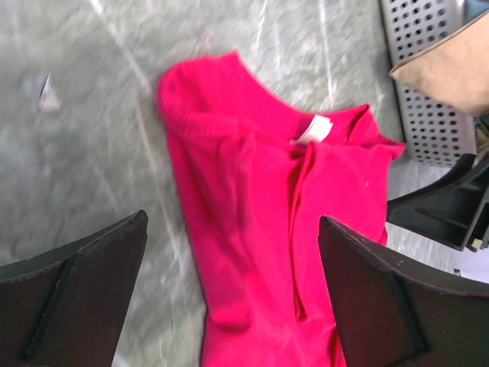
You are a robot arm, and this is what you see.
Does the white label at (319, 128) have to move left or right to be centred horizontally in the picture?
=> left
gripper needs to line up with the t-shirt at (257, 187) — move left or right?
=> right
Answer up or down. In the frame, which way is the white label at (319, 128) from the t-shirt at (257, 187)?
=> up
